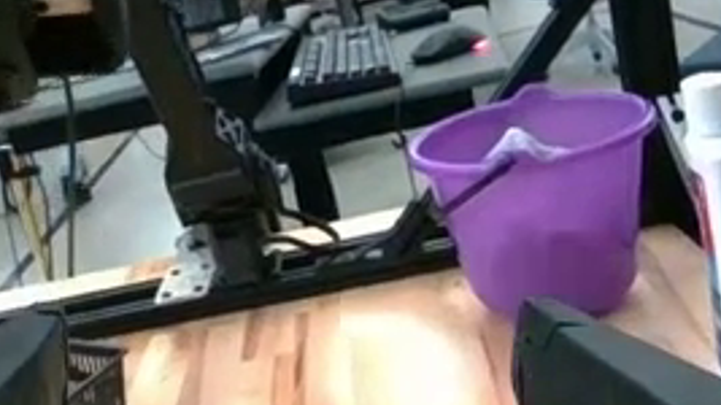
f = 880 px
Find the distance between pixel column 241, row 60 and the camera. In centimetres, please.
About 124.6 centimetres
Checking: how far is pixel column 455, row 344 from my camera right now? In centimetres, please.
About 65.1 centimetres
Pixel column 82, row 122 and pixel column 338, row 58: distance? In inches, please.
About 16.1 inches
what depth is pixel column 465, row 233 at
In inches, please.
About 25.0 inches
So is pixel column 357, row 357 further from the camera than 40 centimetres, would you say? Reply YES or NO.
YES
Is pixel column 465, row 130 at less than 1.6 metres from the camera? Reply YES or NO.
YES
